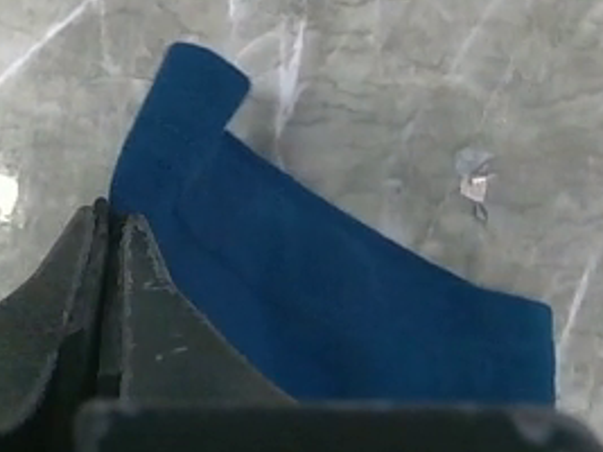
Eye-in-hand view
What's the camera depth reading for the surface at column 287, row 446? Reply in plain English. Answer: Looks like 34 millimeters.
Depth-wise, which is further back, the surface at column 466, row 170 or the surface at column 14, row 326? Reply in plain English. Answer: The farther one is the surface at column 466, row 170.
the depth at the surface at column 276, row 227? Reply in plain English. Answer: Roughly 238 millimeters.
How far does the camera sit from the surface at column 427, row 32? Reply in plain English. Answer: Looks like 251 millimeters.
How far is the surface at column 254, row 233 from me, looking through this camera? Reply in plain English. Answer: About 236 millimeters from the camera.
